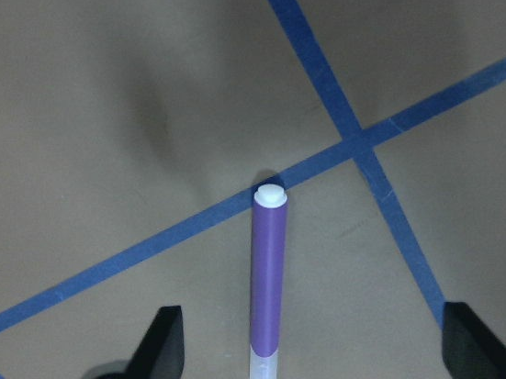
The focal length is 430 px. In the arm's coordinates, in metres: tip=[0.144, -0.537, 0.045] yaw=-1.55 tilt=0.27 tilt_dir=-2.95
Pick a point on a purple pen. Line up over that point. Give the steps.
Purple pen: pixel (269, 206)
Where the gripper would land: (296, 233)
Offset right in the image ≈ -0.014 m
Offset up in the image ≈ 0.023 m
Image right, in the arm's axes = (cos(yaw), sin(yaw)) = (cos(-1.55), sin(-1.55)) = (0.021, -1.000)
Image up, in the arm's axes = (-sin(yaw), cos(yaw)) = (1.000, 0.021)
Move = offset right × image right + offset up × image up = -0.014 × (0.021, -1.000) + 0.023 × (1.000, 0.021) = (0.023, 0.014) m
Target = tip + move = (0.144, -0.537) + (0.023, 0.014) = (0.167, -0.523) m
Distance to move = √(0.023² + 0.014²) = 0.027 m
Lined up before moving (within 0.02 m)? 0.027 ≥ 0.02, so no
